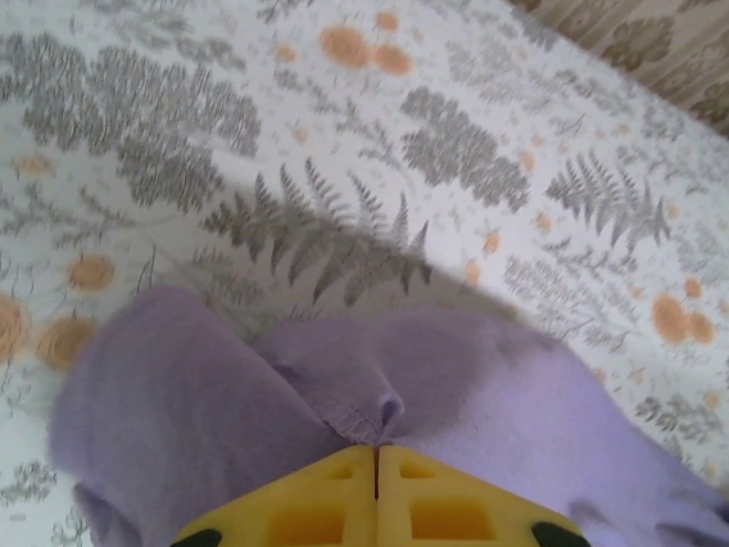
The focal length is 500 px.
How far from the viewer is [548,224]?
16.54 inches

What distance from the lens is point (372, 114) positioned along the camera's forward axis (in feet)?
1.245

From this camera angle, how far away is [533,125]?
0.452m

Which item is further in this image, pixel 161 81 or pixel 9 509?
pixel 161 81

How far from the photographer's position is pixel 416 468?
81 millimetres

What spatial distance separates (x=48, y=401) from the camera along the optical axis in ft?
0.784

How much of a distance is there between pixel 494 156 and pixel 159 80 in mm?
260

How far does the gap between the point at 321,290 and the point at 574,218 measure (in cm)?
24.8

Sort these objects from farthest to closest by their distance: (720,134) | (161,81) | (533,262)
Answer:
(720,134) > (533,262) > (161,81)

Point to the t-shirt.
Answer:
[209,416]

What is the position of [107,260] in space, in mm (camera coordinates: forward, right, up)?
(270, -140, 7)

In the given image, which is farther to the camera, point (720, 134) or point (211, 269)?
point (720, 134)

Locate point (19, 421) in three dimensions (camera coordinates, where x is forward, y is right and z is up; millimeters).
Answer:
(232, -162, -70)

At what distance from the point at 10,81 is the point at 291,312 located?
203 millimetres

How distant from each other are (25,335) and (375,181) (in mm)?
231

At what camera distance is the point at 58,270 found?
25.9 cm

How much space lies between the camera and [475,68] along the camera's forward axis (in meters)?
0.445

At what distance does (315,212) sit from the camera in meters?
0.332
